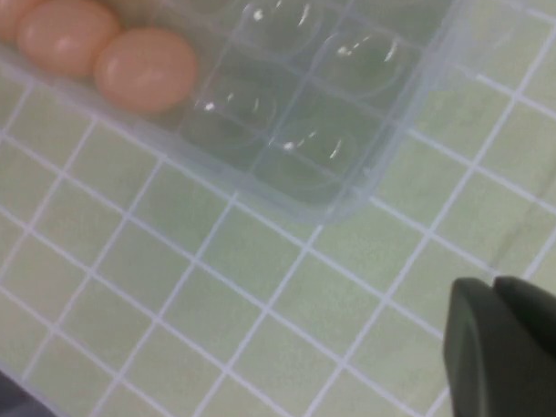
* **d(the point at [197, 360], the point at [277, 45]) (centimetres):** 18.2
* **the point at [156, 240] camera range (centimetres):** 32.0
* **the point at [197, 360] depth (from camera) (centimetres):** 30.9
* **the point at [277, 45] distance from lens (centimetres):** 30.8
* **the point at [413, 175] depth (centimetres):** 28.8
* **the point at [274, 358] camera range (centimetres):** 29.8
